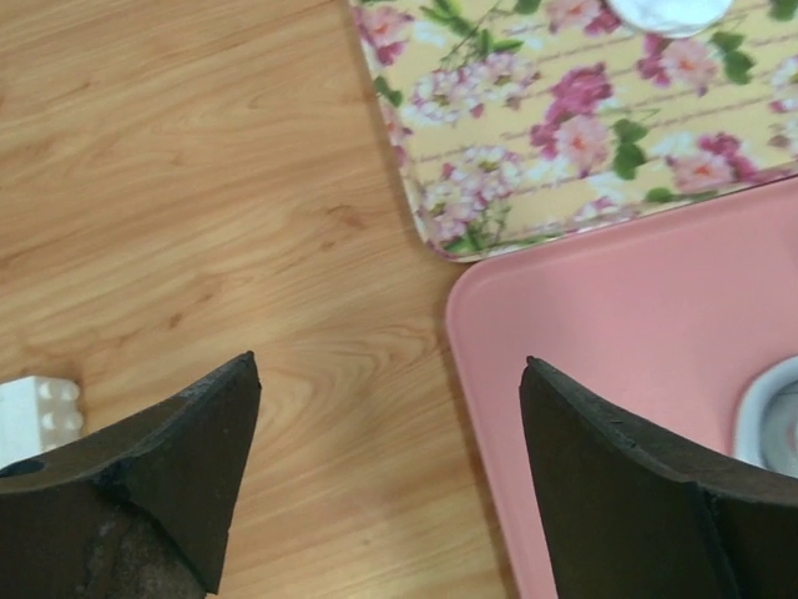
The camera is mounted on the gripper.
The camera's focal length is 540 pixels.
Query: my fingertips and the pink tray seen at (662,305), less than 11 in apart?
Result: yep
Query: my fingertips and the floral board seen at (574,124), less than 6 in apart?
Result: nope
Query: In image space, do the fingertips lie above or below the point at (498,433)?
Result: above
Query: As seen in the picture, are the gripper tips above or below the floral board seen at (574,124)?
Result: below
